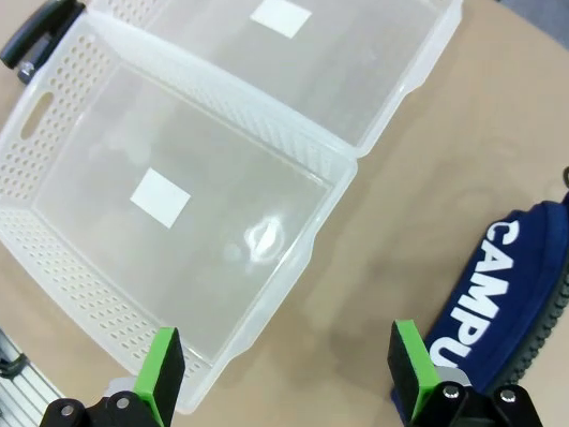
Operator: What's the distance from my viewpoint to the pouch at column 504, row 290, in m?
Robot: Roughly 0.245m
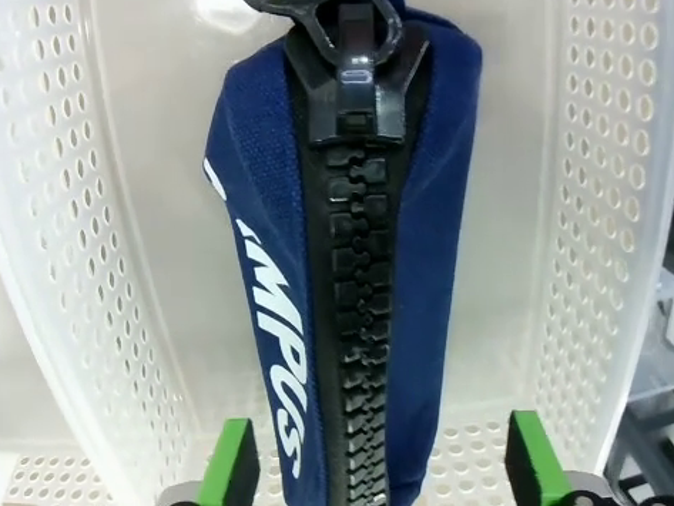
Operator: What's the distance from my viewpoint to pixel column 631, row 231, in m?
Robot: Roughly 0.162m
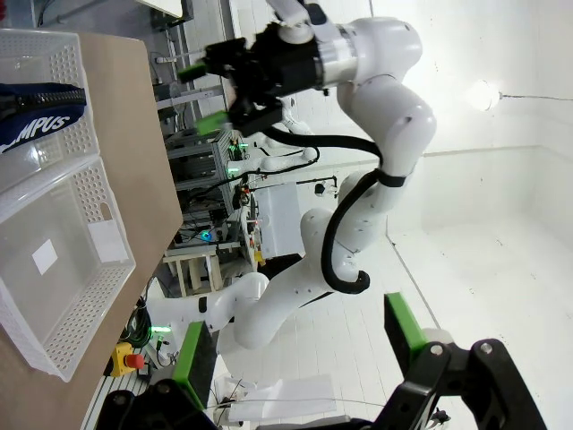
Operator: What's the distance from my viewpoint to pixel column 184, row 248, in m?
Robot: Roughly 2.809m
